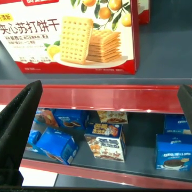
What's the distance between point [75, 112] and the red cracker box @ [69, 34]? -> 433mm
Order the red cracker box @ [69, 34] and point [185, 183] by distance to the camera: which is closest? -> the red cracker box @ [69, 34]
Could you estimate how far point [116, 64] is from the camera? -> 240mm
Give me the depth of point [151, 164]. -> 547mm
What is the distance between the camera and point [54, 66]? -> 273mm
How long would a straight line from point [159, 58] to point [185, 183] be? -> 423mm
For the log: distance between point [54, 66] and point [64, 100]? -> 56mm
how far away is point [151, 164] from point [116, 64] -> 427mm
